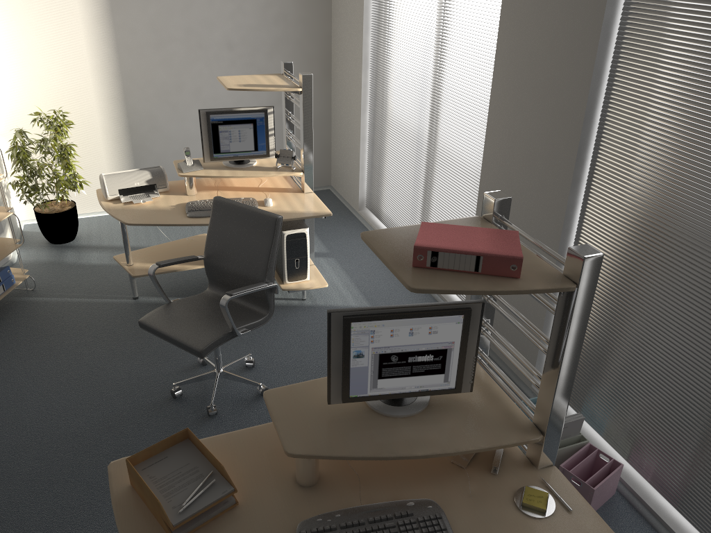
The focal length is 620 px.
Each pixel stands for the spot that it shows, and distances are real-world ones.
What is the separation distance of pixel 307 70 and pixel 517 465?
4703 millimetres

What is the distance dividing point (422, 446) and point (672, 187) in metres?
1.53

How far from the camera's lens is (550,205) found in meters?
3.21

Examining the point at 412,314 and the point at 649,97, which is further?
the point at 649,97

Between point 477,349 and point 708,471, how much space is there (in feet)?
4.33

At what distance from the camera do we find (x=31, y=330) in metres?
4.12

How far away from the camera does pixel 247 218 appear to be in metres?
3.37

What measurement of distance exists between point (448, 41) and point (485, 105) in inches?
31.6

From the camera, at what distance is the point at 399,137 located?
4985 mm

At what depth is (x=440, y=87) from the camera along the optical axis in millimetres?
4257

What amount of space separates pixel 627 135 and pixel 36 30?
4.62 m

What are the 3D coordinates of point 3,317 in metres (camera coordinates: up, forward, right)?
(-0.35, 4.25, -2.43)

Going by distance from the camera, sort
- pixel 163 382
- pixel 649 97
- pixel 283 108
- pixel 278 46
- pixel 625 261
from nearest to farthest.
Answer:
pixel 649 97 < pixel 625 261 < pixel 163 382 < pixel 283 108 < pixel 278 46

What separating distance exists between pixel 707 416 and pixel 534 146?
1.52m

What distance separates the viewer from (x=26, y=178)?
500cm

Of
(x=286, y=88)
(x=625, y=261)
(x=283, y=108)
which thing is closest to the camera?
(x=625, y=261)

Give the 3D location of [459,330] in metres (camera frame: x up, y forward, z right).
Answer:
(-0.21, 2.05, 0.35)

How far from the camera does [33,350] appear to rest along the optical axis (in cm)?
392

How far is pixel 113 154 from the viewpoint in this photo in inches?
222

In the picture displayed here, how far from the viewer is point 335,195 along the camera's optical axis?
21.0 ft

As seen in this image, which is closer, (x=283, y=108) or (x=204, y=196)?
(x=204, y=196)

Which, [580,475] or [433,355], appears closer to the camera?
[433,355]

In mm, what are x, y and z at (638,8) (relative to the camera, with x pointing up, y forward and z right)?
(1084, 2588, 1189)
